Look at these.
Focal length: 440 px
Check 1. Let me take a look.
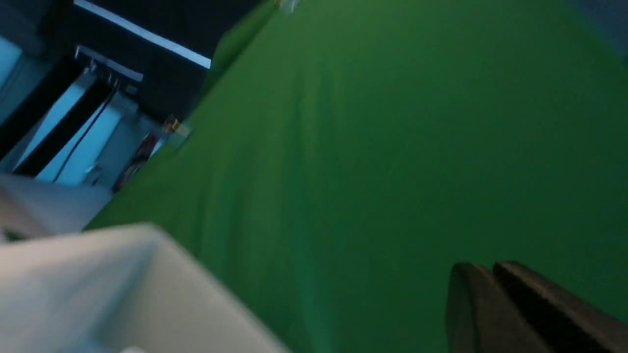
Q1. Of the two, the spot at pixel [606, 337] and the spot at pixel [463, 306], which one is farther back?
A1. The spot at pixel [463, 306]

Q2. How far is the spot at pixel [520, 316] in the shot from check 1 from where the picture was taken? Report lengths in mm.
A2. 90 mm

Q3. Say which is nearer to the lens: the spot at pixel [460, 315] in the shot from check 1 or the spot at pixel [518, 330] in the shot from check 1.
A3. The spot at pixel [518, 330] in the shot from check 1

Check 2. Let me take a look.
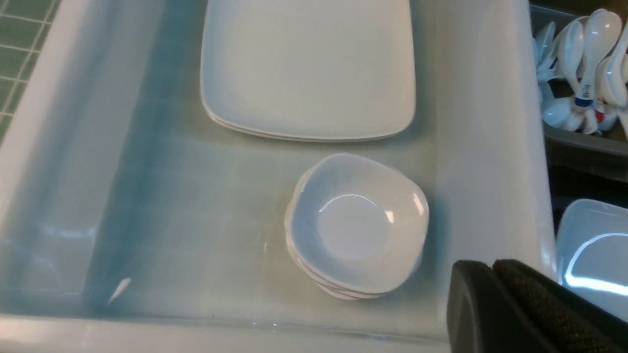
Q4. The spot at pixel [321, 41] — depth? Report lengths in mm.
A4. 505 mm

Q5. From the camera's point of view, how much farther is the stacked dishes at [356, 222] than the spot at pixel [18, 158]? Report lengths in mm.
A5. 121 mm

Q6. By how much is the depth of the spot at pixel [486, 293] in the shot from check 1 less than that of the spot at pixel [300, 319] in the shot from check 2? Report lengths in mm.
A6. 321 mm

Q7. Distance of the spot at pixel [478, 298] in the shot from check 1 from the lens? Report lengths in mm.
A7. 97 mm

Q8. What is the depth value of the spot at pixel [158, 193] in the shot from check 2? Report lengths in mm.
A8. 442 mm

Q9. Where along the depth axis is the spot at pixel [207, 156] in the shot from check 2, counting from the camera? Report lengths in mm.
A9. 465 mm

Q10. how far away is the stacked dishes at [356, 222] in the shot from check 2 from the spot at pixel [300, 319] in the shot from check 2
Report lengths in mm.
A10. 105 mm

